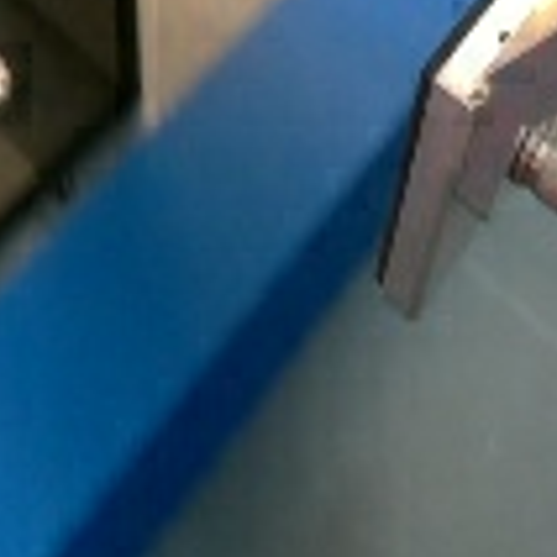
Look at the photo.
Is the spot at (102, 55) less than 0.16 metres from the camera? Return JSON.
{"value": false}

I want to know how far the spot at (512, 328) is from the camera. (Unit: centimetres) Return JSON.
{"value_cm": 19.8}

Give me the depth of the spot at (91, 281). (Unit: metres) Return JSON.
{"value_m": 0.152}

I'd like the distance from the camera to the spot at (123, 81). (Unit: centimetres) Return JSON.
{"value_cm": 21.2}

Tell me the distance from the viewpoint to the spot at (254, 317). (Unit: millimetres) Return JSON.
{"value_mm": 157}

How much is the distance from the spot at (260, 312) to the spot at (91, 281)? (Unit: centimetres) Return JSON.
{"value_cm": 3.2}

